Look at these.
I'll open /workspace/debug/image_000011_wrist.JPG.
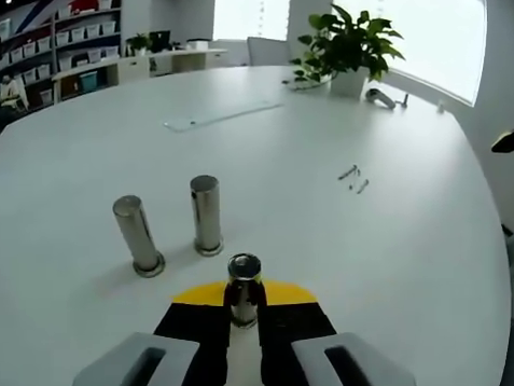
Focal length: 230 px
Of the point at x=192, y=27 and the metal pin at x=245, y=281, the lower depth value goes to the metal pin at x=245, y=281.
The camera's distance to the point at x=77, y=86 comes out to 305 cm.
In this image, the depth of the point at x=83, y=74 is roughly 299 cm.
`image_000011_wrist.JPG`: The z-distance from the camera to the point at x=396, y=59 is 177 cm.
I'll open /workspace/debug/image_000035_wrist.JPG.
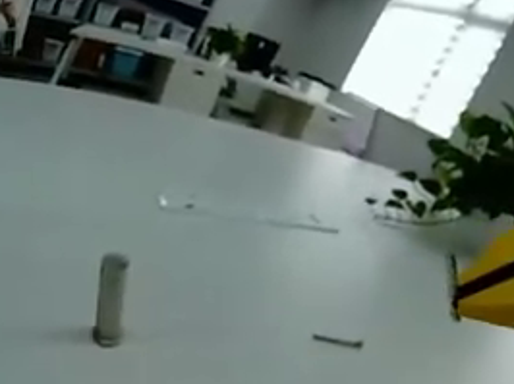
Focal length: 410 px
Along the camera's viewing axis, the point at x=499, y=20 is 284 cm out.
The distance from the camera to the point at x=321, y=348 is 35 cm.
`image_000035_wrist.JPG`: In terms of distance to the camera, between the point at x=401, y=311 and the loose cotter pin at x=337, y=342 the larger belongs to the point at x=401, y=311.
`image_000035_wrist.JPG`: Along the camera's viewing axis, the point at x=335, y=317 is 41 cm out.
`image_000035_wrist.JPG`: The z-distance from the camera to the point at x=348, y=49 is 455 cm.
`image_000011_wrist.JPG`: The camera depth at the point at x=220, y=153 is 31 cm.
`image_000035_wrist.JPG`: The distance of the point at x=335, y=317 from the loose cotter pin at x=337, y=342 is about 4 cm.
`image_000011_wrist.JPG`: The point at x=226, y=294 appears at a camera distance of 9 cm.
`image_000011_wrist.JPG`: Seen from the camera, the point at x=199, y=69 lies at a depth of 283 cm.
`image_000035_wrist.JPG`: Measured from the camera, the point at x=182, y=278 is 39 cm away.
